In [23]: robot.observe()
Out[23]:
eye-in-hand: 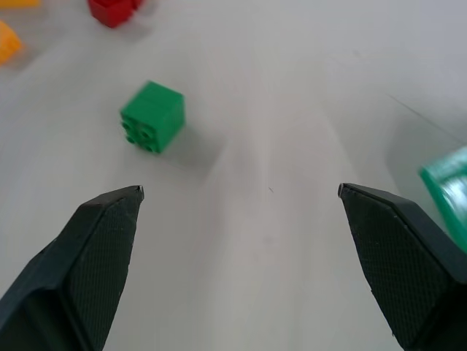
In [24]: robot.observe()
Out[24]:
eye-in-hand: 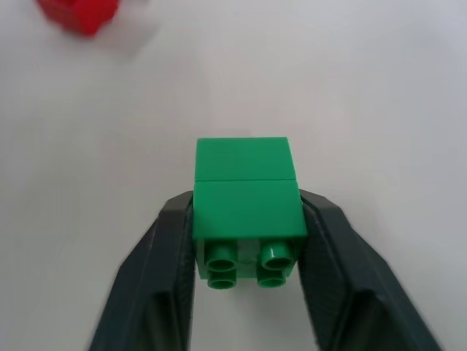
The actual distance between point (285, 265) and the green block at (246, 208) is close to 19 millimetres.
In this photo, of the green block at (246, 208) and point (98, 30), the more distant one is point (98, 30).
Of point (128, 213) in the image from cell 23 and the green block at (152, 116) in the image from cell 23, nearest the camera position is point (128, 213) in the image from cell 23.
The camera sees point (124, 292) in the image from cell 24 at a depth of 59 millimetres.
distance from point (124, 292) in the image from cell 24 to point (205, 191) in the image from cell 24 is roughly 34 millimetres
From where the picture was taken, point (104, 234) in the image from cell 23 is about 70 millimetres away.
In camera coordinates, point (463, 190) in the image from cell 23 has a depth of 214 millimetres.
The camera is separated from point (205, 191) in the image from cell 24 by 83 millimetres.
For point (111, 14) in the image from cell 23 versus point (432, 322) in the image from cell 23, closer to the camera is point (432, 322) in the image from cell 23.
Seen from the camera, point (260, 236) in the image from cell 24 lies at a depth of 75 millimetres.
